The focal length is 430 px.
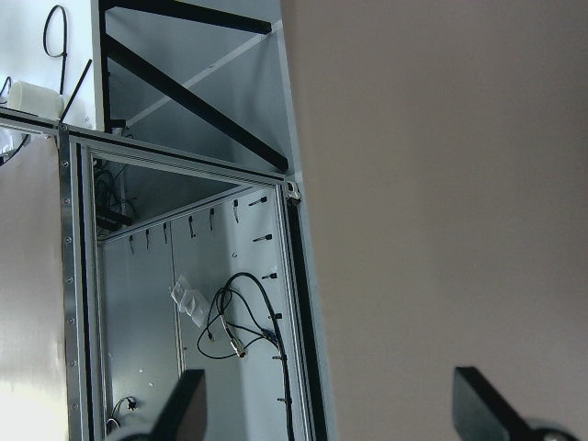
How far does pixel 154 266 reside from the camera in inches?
66.82

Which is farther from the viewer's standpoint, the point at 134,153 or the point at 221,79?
the point at 221,79

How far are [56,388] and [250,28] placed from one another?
1161mm

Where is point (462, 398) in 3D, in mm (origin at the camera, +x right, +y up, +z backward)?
(50, -53, -128)

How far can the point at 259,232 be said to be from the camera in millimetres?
1386

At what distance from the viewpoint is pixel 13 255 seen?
897mm

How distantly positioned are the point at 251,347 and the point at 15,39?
1.12 meters

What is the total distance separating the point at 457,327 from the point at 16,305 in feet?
2.86

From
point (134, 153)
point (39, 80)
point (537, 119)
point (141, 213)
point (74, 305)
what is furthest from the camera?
point (141, 213)

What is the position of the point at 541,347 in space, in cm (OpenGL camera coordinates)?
(19.3, -9.8, -33.4)

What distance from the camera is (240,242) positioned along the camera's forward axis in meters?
1.43

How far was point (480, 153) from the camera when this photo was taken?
0.36m

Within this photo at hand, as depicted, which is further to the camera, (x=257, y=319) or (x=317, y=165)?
(x=257, y=319)

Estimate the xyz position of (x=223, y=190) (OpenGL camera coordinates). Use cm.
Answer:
(-25.7, 11.7, -155.4)

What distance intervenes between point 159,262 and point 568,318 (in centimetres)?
155.0

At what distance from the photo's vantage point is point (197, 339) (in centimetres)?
152.3

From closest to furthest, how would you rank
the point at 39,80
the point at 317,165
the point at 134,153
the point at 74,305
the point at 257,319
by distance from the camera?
the point at 317,165 < the point at 74,305 < the point at 134,153 < the point at 39,80 < the point at 257,319

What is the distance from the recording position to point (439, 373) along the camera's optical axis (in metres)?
0.38

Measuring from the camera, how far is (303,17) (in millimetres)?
468

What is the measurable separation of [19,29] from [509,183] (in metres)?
1.30

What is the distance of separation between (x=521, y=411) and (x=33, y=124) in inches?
33.87

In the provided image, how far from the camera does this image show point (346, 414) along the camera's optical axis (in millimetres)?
428
